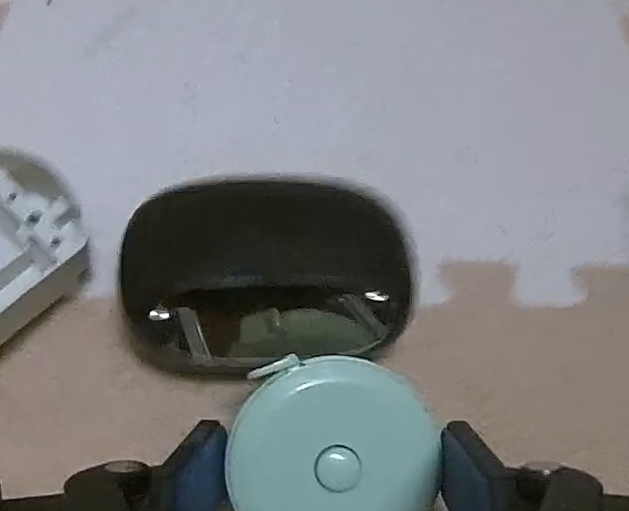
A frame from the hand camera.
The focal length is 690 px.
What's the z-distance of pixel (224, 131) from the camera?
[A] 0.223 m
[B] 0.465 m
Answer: A
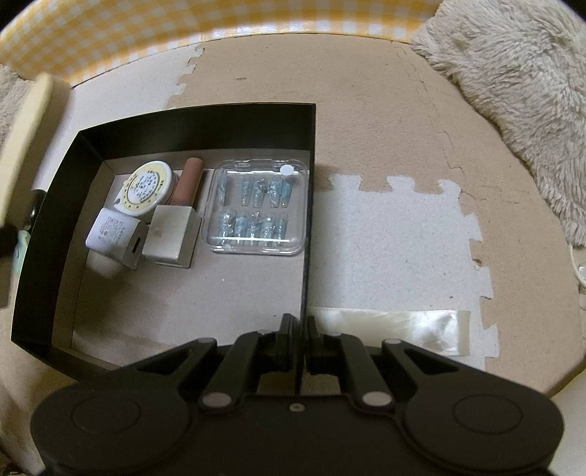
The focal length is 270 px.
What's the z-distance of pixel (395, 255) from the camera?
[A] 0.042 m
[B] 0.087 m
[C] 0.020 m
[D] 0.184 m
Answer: D
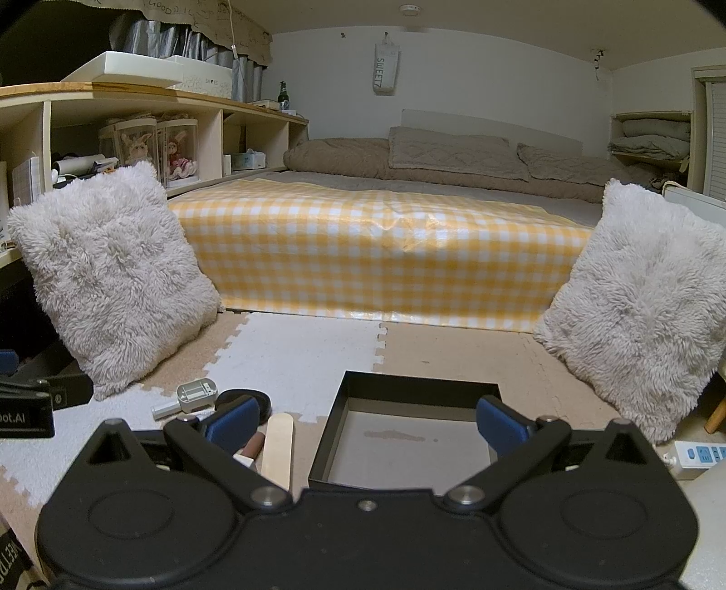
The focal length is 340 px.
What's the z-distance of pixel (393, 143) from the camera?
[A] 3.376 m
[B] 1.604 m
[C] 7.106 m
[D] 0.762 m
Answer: B
